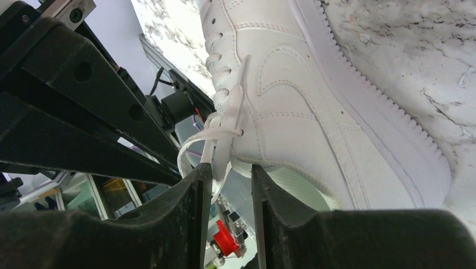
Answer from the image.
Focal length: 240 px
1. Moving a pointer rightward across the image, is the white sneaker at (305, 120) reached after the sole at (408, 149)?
No.
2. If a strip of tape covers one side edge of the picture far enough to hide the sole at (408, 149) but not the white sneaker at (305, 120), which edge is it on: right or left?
Right.
